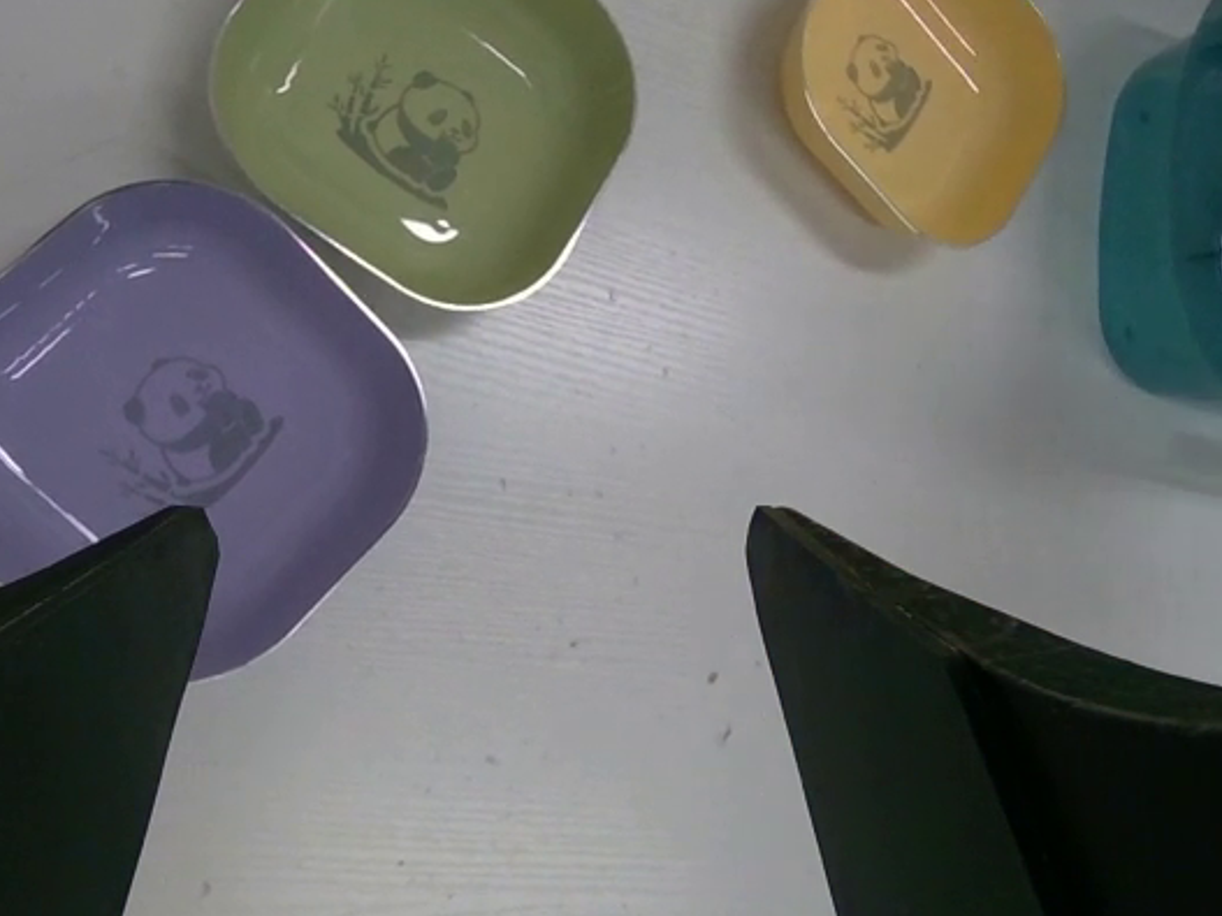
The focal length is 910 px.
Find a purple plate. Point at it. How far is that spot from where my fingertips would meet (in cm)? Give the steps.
Where the fingertips would meet: at (476, 527), depth ≈ 14.9 cm
Purple plate: at (168, 355), depth ≈ 31.4 cm
Forward = object depth - fingertip depth = 31.4 - 14.9 = 16.5 cm
Right of the fingertips ≈ -11.3 cm
Down from the fingertips ≈ -4.1 cm
Total distance = sqrt(forward^2 + right^2 + down^2) = sqrt(16.5^2 + (-11.3)^2 + (-4.1)^2) = 20.4 cm
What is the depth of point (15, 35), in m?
0.302
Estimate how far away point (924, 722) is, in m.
0.089
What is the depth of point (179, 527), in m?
0.137
